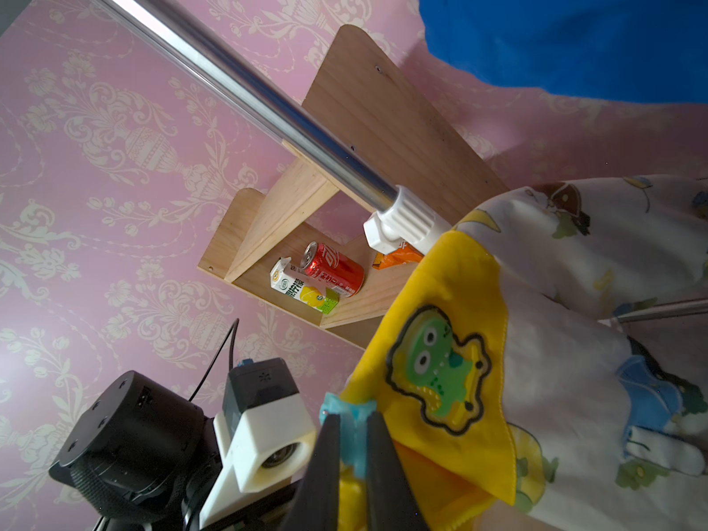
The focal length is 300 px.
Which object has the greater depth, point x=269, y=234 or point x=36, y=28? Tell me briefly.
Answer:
Checking point x=269, y=234 against point x=36, y=28, the farther from the camera turns out to be point x=36, y=28.
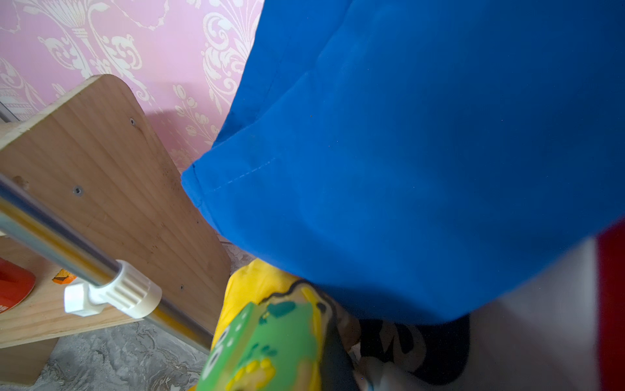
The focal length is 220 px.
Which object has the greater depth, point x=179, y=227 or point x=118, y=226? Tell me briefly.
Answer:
Checking point x=179, y=227 against point x=118, y=226, the farther from the camera turns out to be point x=179, y=227.
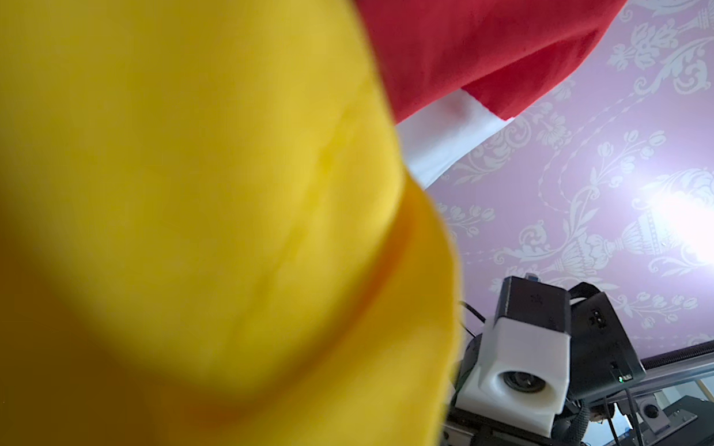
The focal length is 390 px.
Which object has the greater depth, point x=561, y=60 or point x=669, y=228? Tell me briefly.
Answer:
Checking point x=561, y=60 against point x=669, y=228, the farther from the camera turns out to be point x=669, y=228.
